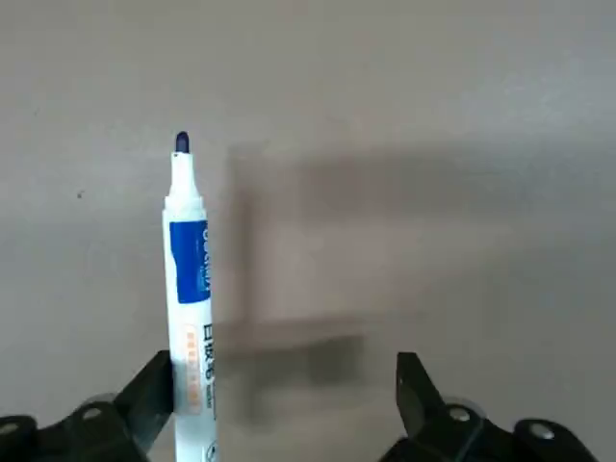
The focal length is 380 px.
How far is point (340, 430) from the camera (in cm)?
17.9
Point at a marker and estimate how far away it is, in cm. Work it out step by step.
Location: (185, 217)
Edges: (167, 298), (210, 296)
Apparent size = √((210 − 167)² + (298 − 296)²) = 43 px
Physical size ≈ 1.4 cm
Distance = focal length × physical size / apparent size = 380 × 1.4 / 43 = 12.4 cm
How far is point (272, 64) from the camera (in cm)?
15.7
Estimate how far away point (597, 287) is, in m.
0.167
